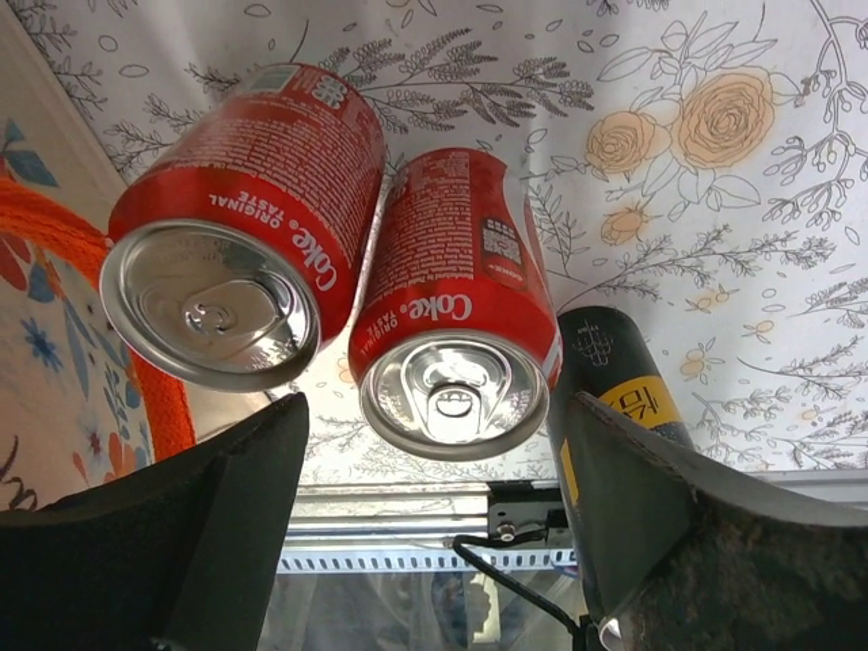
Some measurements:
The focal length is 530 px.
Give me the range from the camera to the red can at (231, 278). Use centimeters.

12.7 centimeters

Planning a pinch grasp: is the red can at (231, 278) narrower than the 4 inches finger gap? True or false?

true

